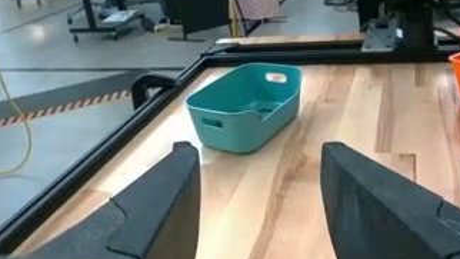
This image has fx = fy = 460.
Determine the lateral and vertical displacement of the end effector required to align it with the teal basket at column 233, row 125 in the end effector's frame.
Right by 0.4 cm, down by 17.4 cm.

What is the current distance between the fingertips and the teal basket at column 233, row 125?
42.1 cm.

